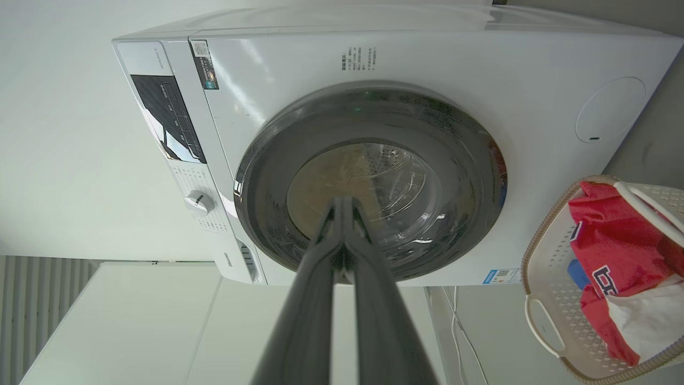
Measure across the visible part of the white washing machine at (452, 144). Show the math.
Actual size ≈ 82.0 cm
Edges: (158, 144), (619, 144)
Size in the image = 619 - 158 = 461 px
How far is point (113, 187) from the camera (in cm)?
121.2
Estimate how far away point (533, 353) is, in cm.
72.5
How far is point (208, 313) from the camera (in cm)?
120.3
